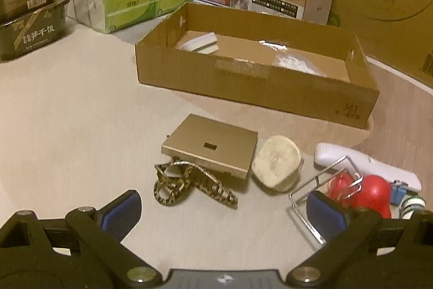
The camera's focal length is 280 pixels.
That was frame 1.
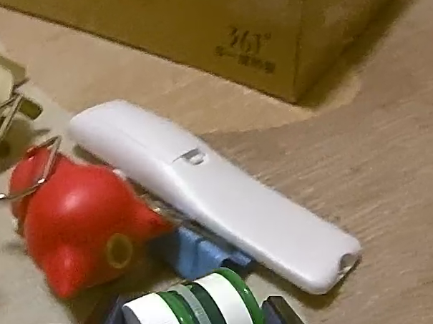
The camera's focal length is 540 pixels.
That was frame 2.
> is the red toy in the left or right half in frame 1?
Right.
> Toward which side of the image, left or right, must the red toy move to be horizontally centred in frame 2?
Right.
